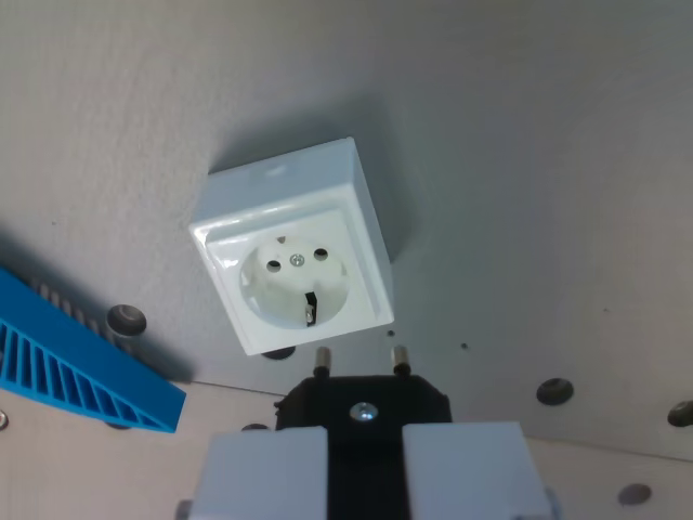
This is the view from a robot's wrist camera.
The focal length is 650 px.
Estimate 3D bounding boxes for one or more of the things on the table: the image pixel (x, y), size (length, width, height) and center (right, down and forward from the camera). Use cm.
1. white power socket: [291, 246], [6.0, 5.8, 5.0], [-1.7, -0.7, 25.1] cm

